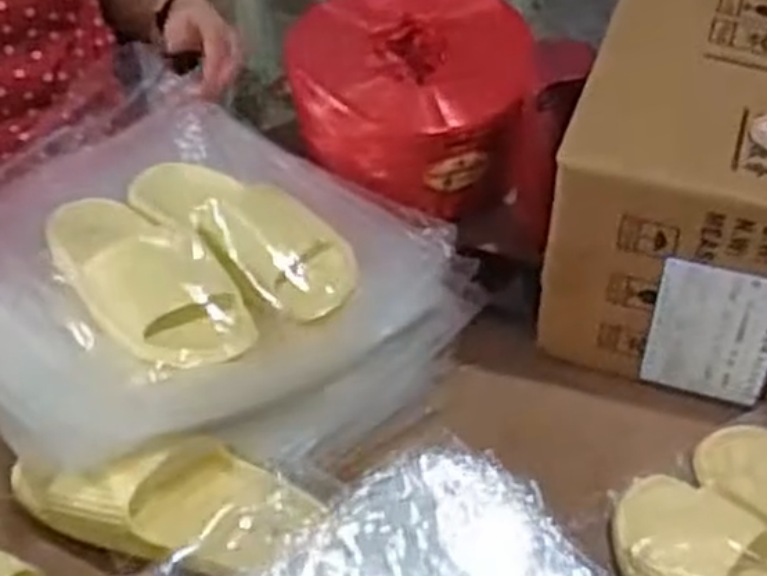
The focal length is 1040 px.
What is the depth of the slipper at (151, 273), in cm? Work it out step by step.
Edges: (81, 199), (213, 363)
Physical size across the view ~ 17.7 cm
Size in the image = sqrt((213 - 81)**2 + (363 - 199)**2) = 211 px
Depth = focal length * physical size / size in the image = 1040 * 17.7 / 211 = 87.2 cm
